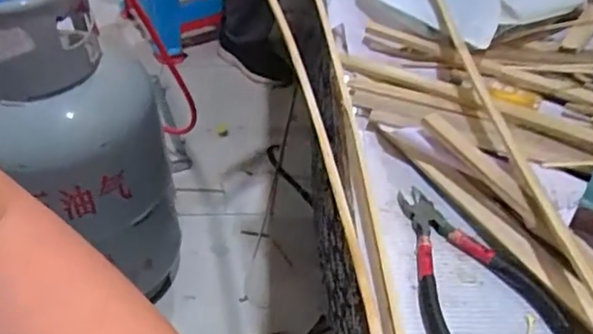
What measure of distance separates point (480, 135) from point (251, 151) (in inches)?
45.32

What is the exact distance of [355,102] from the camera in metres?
0.548

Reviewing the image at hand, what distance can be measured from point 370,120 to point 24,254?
32.1cm

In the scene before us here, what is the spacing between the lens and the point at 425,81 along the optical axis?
55.9 centimetres

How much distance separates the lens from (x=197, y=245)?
4.475 feet

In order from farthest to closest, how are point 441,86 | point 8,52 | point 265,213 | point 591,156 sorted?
point 265,213, point 8,52, point 441,86, point 591,156

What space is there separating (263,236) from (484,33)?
89.5 centimetres

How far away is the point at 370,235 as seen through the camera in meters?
0.449

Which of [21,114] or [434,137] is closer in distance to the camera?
[434,137]

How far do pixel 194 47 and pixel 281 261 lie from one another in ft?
3.105

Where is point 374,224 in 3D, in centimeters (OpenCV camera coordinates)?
(6.0, 4.4, 45.4)

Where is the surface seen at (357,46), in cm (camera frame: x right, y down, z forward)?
(6.4, -12.6, 62.3)

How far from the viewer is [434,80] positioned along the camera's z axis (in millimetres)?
556

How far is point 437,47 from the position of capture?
57.6 centimetres

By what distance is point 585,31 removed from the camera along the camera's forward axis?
0.626 metres

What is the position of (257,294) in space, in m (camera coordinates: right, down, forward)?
(-0.084, 0.277, 1.279)

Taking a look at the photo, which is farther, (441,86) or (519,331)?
(441,86)

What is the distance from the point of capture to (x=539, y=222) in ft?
1.360

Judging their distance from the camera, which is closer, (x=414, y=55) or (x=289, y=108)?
(x=414, y=55)

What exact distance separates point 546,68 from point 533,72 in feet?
0.060

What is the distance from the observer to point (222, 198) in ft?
4.767

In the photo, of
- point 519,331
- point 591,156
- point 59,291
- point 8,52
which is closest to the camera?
point 59,291

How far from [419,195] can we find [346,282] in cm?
41.4
